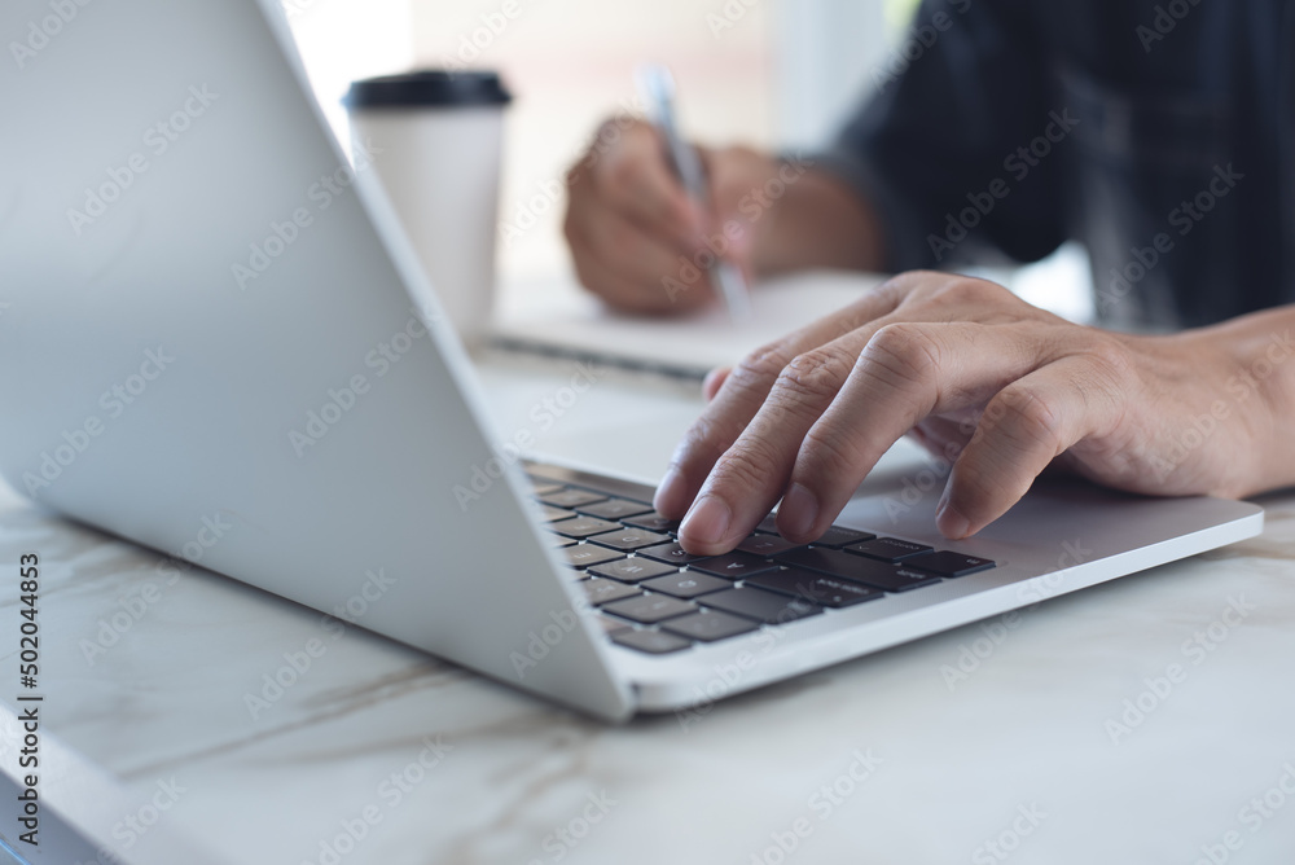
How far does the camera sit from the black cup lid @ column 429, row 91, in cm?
88.1 cm
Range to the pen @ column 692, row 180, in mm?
974 mm
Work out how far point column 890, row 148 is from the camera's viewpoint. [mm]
1201 mm
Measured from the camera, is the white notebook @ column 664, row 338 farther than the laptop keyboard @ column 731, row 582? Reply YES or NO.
YES
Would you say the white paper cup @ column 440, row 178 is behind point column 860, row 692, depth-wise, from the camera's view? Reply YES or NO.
YES
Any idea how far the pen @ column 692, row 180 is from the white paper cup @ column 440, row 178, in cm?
15.0 cm
